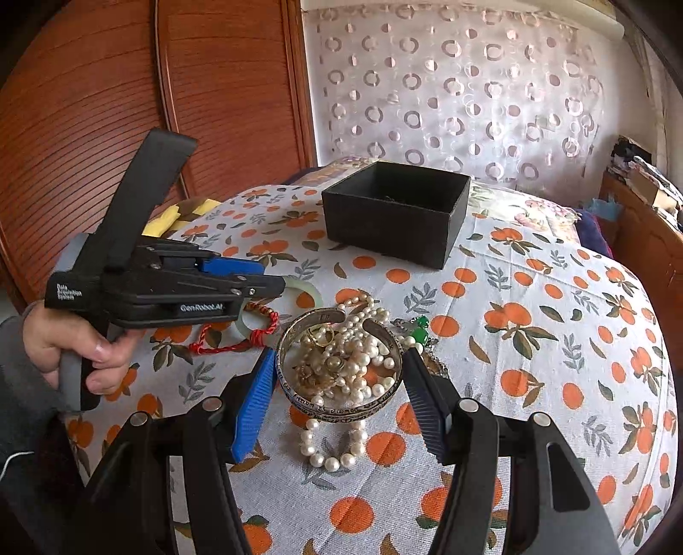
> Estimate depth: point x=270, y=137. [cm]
roughly 105.5 centimetres
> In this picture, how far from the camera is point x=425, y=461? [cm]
roughly 11.2 centimetres
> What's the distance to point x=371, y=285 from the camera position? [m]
roughly 0.222 metres
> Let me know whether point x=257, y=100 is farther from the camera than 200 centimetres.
no
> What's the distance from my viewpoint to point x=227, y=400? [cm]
roughly 7.8 centimetres
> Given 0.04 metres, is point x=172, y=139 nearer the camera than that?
no
